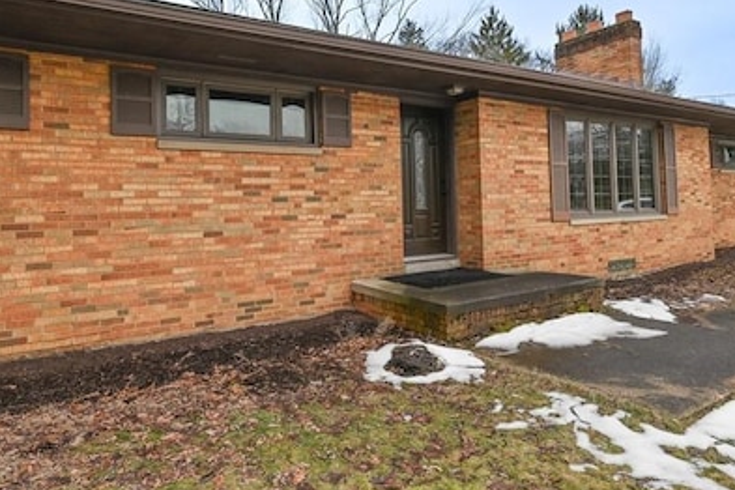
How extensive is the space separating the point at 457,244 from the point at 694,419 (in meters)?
3.74

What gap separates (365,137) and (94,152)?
295 cm

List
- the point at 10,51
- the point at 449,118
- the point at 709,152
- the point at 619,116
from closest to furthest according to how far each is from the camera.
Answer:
the point at 10,51, the point at 449,118, the point at 619,116, the point at 709,152

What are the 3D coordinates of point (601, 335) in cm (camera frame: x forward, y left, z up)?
(501, -220, -83)

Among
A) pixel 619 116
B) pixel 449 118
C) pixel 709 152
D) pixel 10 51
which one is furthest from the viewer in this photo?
pixel 709 152

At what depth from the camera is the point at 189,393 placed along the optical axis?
3507mm

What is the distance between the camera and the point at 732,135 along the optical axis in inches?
453

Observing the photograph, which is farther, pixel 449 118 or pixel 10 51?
pixel 449 118

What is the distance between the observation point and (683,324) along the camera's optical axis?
5392 millimetres

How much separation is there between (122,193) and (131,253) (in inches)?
21.9

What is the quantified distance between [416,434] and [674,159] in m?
8.08

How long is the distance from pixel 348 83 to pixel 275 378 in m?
3.36

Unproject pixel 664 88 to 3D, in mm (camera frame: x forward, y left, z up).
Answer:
(29858, -17596, 9493)

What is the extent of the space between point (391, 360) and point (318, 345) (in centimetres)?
79

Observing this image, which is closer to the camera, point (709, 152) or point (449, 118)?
point (449, 118)

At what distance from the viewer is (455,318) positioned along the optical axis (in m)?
4.68

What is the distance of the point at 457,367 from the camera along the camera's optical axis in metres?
4.11

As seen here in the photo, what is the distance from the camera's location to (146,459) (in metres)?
2.67

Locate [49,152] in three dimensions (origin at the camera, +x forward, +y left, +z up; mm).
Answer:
(3889, 2738, 795)

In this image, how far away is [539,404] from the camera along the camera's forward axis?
3468 millimetres

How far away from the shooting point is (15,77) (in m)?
3.69

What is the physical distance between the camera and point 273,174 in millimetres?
5097

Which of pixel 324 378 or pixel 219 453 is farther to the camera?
pixel 324 378
